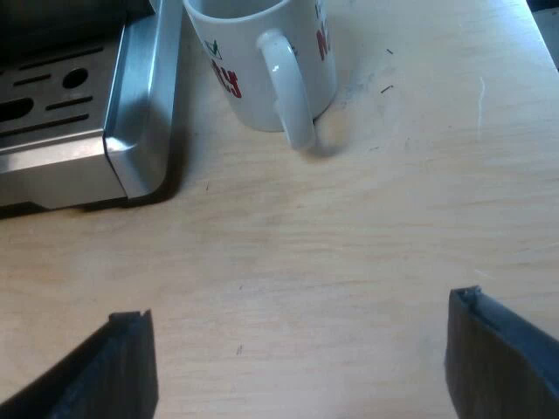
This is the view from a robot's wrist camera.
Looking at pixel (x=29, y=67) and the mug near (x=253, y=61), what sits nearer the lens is the mug near (x=253, y=61).
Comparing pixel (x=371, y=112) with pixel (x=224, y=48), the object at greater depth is pixel (x=371, y=112).
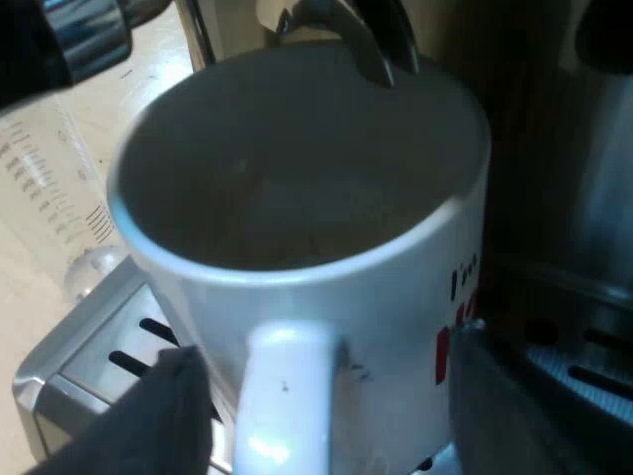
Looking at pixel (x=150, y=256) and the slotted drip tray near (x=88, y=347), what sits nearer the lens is pixel (x=150, y=256).
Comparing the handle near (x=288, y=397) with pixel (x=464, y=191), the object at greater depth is pixel (x=464, y=191).
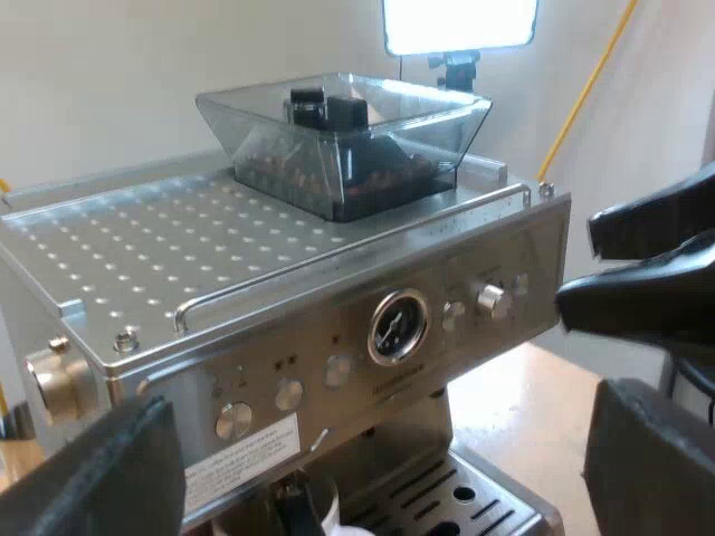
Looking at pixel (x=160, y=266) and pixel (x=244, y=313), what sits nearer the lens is pixel (x=244, y=313).
